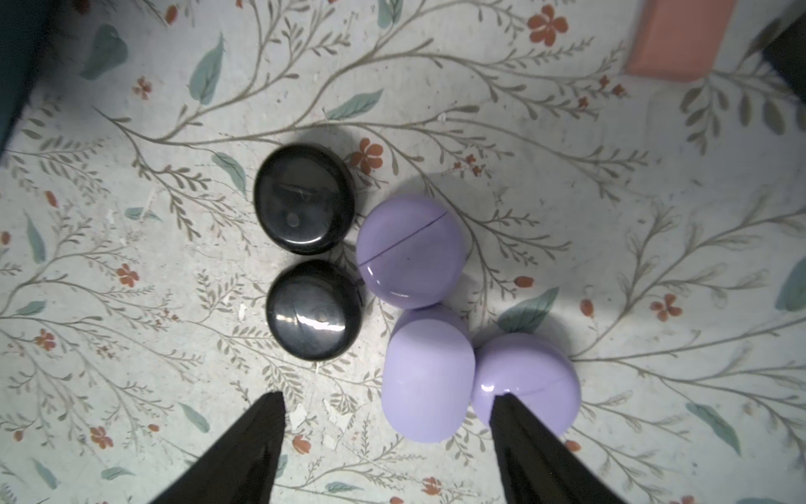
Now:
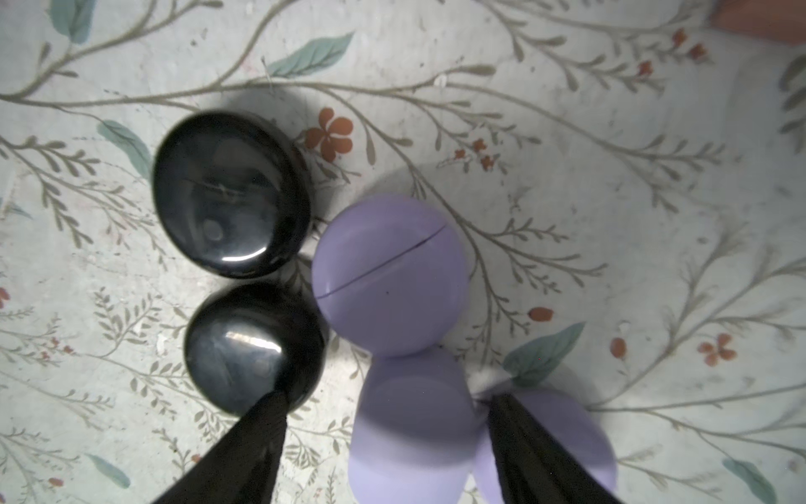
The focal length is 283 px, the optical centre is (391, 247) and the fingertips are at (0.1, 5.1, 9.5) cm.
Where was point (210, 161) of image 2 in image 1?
[292, 174]
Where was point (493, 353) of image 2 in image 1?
[490, 314]
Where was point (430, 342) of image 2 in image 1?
[441, 296]
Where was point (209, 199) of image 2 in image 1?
[291, 199]
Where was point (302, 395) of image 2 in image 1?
[345, 345]
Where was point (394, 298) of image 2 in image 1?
[412, 263]
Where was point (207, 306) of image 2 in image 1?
[282, 275]
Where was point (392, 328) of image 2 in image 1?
[412, 285]
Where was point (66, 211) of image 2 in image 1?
[185, 215]
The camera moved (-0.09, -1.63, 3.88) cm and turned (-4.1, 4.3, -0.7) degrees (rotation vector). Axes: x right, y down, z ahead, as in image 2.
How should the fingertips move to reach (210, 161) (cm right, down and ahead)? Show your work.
Same point in image 1: (292, 174)
Lens distortion: small
Without the rotation = (292, 174) rotated by (4.1, -4.3, 0.7) degrees = (266, 148)
Shift in x = 266 - 210 = 56 px
Pixels from centre = 266 - 391 = -125 px
Depth = (focal length * move right - pixels from centre * move ahead) / shift = (283 * (-0.09) - (-125) * 3.88) / 56 = (-25.47 - (-485)) / 56 = 459.53 / 56 = 8.2 cm
Right of the camera ≈ -5.2 cm
Down from the camera ≈ -2.3 cm
From the fingertips = (right, down, depth) - fingertips = (-5.2, -2.3, 8.2) - (0.1, 5.1, 9.5) = (-5.3, -7.4, -1.3) cm
Between the fingers? no
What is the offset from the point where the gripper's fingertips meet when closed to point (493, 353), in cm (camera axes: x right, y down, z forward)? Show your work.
Same point in image 1: (490, 314)
Lens distortion: small
Without the rotation = (490, 314) rotated by (4.1, -4.3, 0.7) degrees = (465, 293)
Shift in y = 293 - 353 = -60 px
Pixels from centre = 293 - 247 = 46 px
Depth = (focal length * move down - pixels from centre * move ahead) / shift = (283 * (-1.63) - 46 * 3.88) / (-60) = (-461.29 - 178.48) / (-60) = -639.77 / (-60) = 10.7 cm
Right of the camera ≈ 3.9 cm
Down from the camera ≈ 3.8 cm
From the fingertips = (right, down, depth) - fingertips = (3.9, 3.8, 10.7) - (0.1, 5.1, 9.5) = (3.8, -1.3, 1.2) cm
Between the fingers? no
